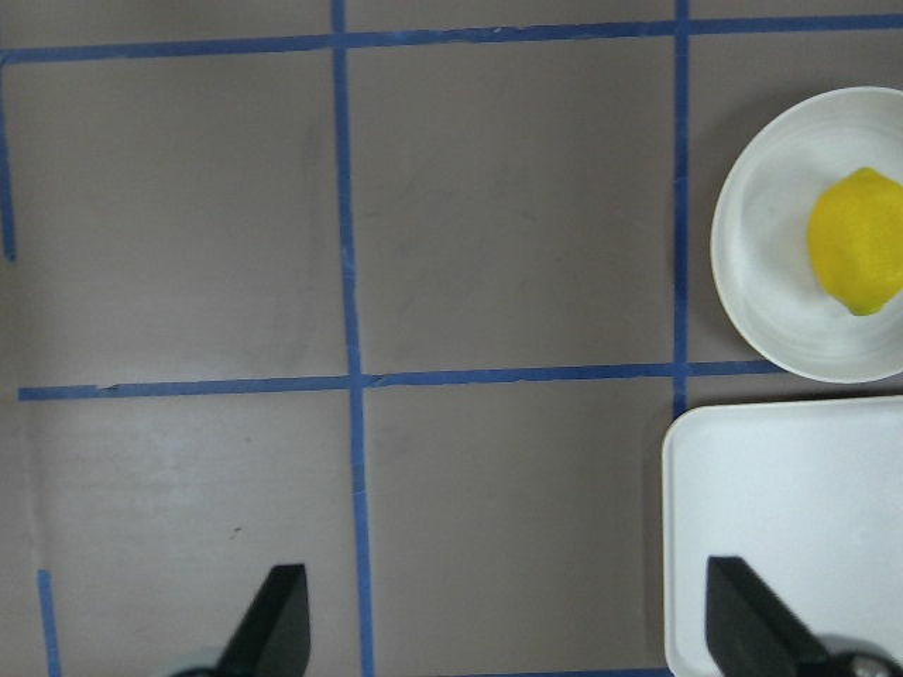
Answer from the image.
Need to align with the lemon: what's my horizontal and vertical correction in cm? Answer: right by 24.0 and up by 11.0
how far do I still have to push forward to be even with the bowl at (838, 133)
(in cm) Digits only. Answer: 31.4
need the TCP aimed at the bowl at (838, 133), camera frame up or down? Answer: up
Please tell me the depth of the lemon as seen from the camera. (in cm) Digits only. Answer: 41.2
By how much, and which way, is the bowl at (838, 133) off to the side of the gripper in cm? Answer: right by 25.2
